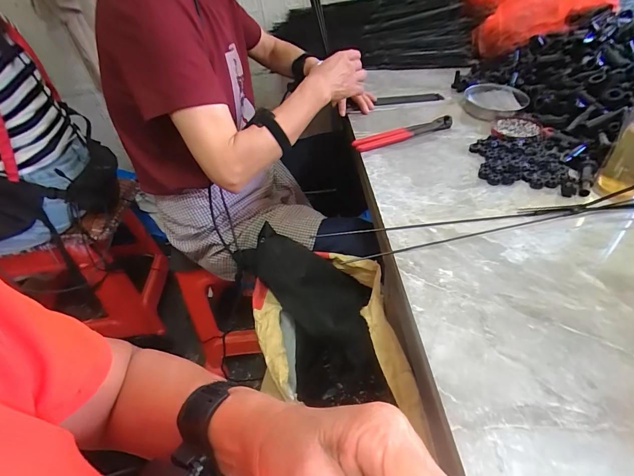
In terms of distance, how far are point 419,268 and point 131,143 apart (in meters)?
0.577

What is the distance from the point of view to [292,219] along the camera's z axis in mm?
772

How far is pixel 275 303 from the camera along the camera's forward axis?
67.9 cm

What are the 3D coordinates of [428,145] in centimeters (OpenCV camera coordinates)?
(20.8, -17.3, 65.7)

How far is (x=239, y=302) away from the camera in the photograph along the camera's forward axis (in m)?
1.337

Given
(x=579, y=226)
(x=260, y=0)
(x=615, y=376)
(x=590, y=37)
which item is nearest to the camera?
(x=615, y=376)

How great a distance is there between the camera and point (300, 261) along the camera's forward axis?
2.230ft

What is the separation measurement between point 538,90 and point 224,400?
78.2 cm

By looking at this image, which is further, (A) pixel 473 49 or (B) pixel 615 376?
(A) pixel 473 49

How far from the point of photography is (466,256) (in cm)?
43.8

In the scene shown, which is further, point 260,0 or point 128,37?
point 260,0

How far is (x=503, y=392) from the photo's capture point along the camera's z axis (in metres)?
0.313

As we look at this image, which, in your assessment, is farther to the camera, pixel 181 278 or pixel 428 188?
pixel 181 278

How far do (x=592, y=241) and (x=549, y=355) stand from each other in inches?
7.78

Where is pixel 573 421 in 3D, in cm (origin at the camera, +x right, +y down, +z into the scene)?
(21.1, 15.1, 29.2)

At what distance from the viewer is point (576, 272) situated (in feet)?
1.328

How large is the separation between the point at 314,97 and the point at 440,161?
24.3 cm

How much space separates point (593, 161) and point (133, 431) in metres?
0.669

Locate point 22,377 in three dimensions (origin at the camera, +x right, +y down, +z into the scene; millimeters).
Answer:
(-170, 80, 204)

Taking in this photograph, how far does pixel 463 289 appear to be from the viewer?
0.400 m

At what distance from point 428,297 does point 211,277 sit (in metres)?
0.664

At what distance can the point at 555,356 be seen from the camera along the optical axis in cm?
33.2

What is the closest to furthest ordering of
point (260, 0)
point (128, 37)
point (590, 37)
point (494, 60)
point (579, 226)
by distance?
point (579, 226)
point (128, 37)
point (590, 37)
point (494, 60)
point (260, 0)
